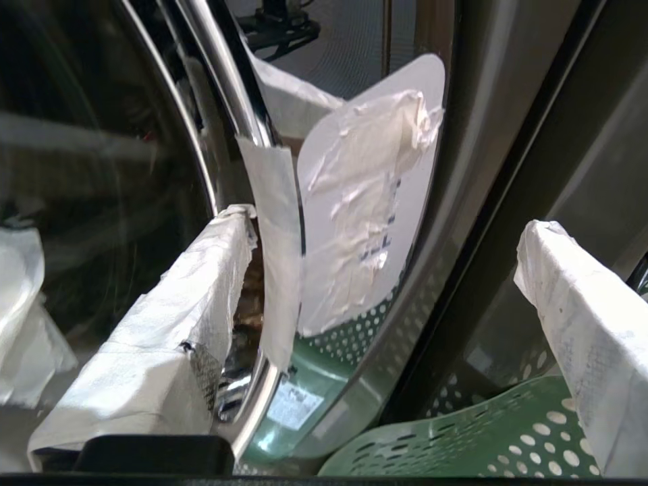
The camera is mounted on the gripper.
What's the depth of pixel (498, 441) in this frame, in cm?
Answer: 45.4 centimeters
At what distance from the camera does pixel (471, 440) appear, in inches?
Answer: 18.0 inches
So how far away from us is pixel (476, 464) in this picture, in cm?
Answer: 48.9 centimeters
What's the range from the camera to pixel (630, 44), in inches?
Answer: 6.6 inches
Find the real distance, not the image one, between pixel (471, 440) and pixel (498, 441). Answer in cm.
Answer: 2.8 centimeters
